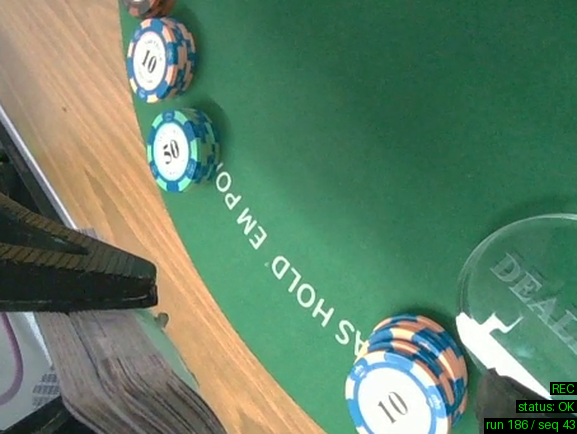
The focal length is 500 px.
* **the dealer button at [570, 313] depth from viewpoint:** 147 millimetres
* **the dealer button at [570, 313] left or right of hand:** right
